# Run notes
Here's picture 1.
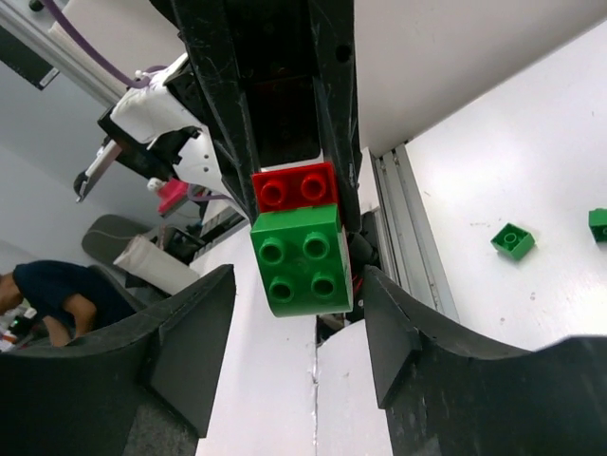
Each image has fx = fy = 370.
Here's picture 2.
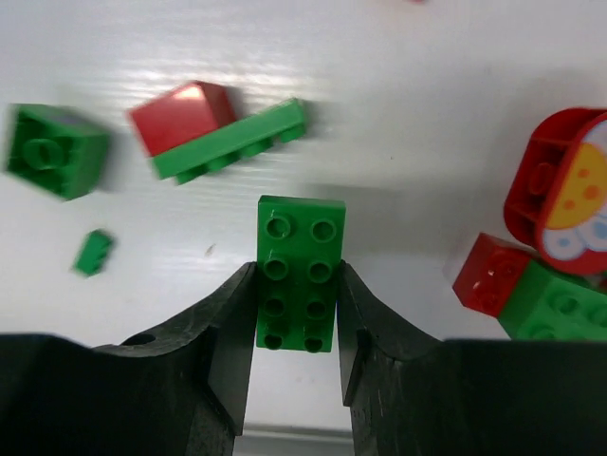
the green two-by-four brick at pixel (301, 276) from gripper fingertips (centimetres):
1
